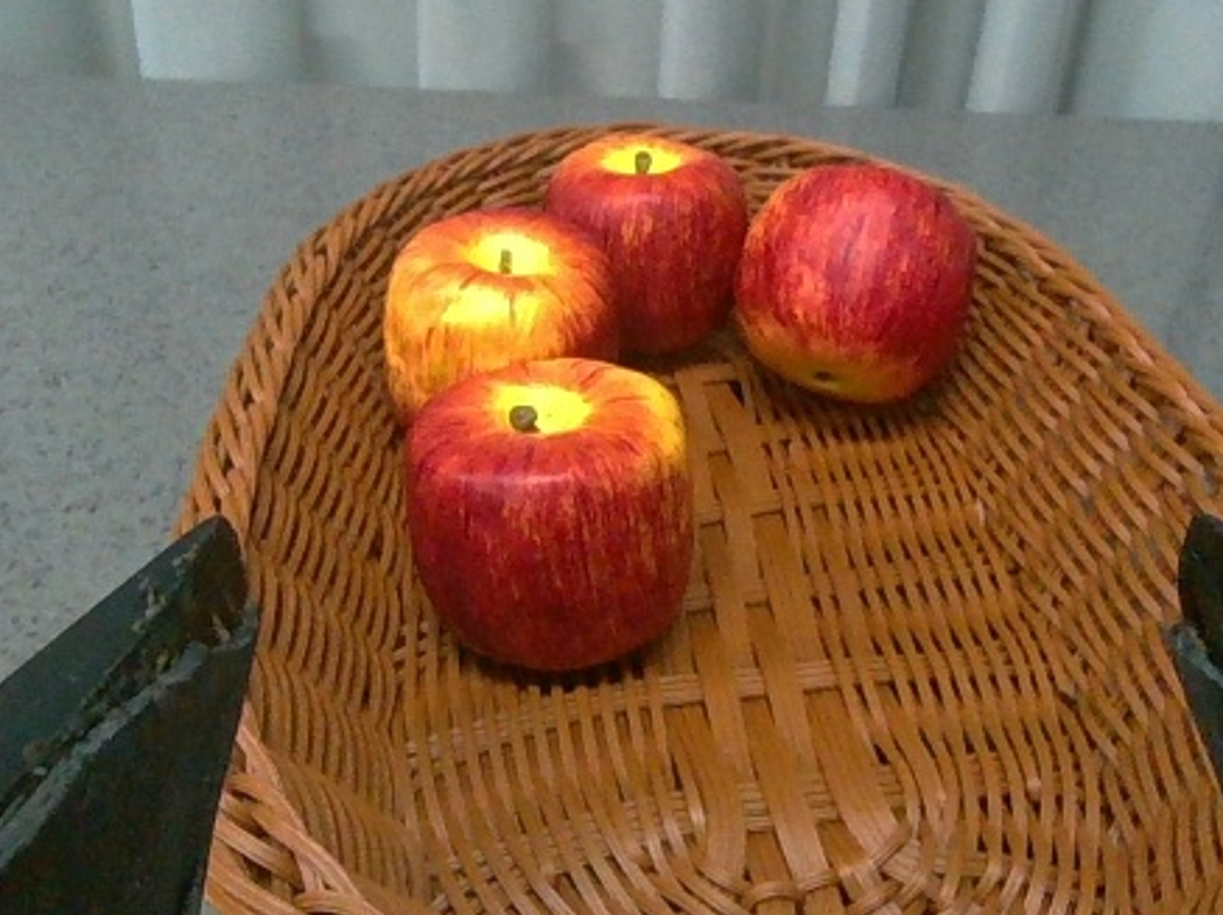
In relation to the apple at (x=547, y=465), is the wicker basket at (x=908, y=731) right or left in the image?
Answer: Right.
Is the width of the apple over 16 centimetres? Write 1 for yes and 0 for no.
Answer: 0
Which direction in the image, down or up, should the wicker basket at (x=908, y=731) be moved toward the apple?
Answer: Up.
